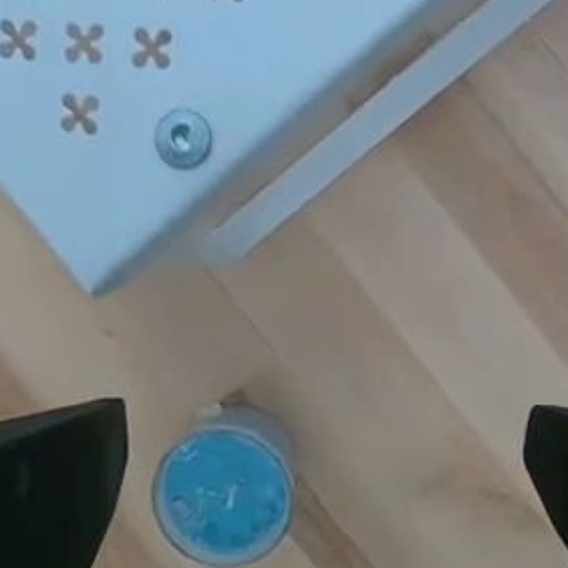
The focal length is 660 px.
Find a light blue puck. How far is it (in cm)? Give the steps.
Pixel: (220, 496)
Endpoints: (154, 496), (291, 496)
Apparent size = 291 - 154 = 137 px
Physical size ≈ 5.0 cm
Depth = focal length · physical size / apparent size = 660 · 5.0 / 137 = 24.1 cm
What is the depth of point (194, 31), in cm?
10.3
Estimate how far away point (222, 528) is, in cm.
23.9
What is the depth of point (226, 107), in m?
0.104
